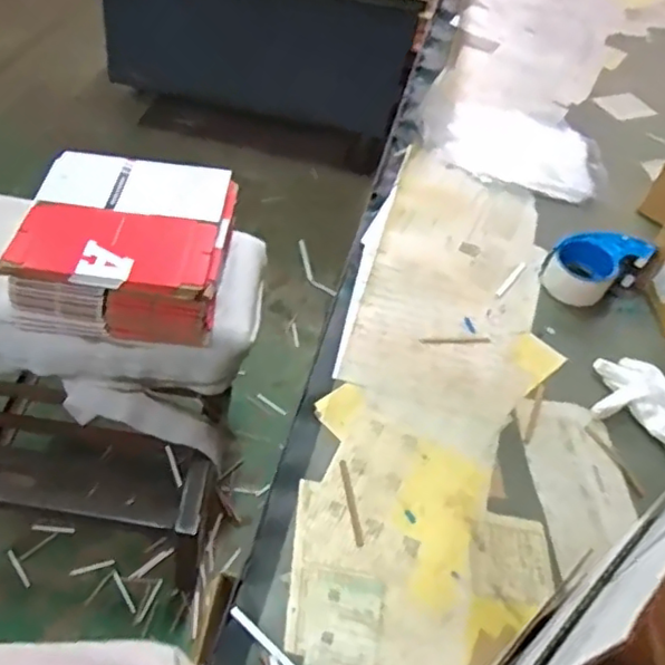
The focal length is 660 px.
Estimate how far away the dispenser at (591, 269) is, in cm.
94.1
